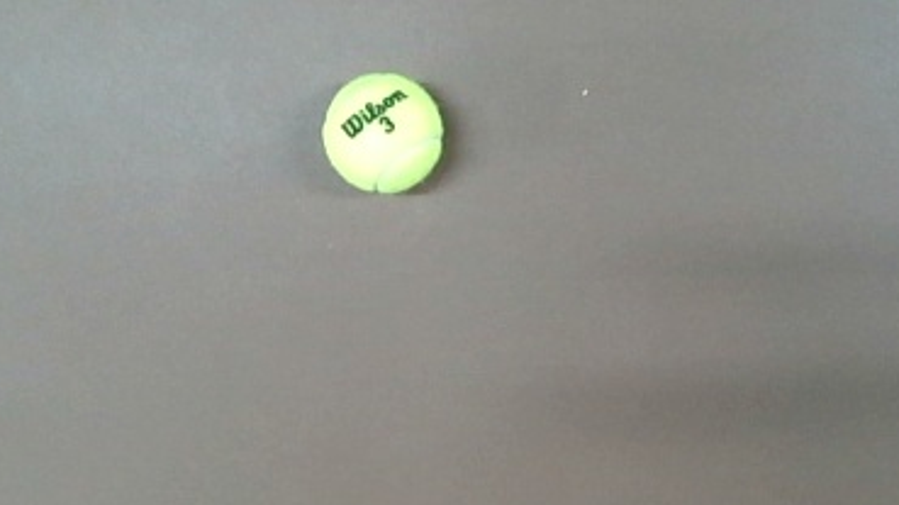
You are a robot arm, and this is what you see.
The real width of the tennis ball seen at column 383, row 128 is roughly 6.7 centimetres.
